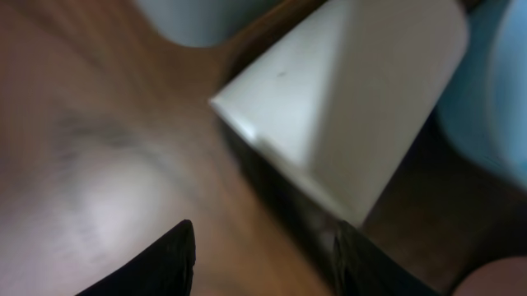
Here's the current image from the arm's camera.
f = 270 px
Prompt: If I want the fingers aimed exactly at the light blue bowl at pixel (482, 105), how do I shift them without going forward?
Options: 0.10 m left, 0.04 m up | 0.10 m right, 0.04 m up | 0.10 m right, 0.04 m down | 0.10 m left, 0.04 m down
Response: 0.10 m right, 0.04 m up

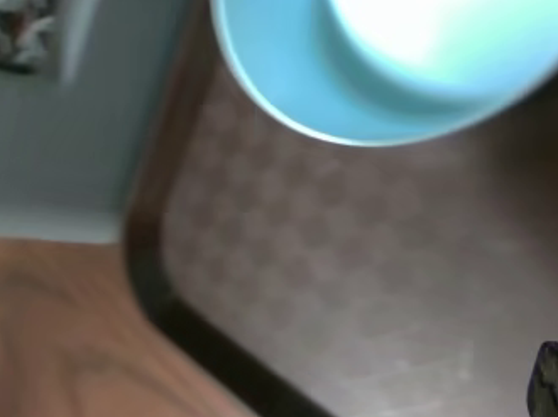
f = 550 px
Prompt: If I want the fingers aimed exactly at the light blue bowl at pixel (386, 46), how do I shift them without going forward?
Options: 0.05 m right, 0.04 m down | 0.05 m left, 0.04 m up | 0.05 m left, 0.04 m down | 0.05 m right, 0.04 m up
Response: 0.05 m right, 0.04 m up

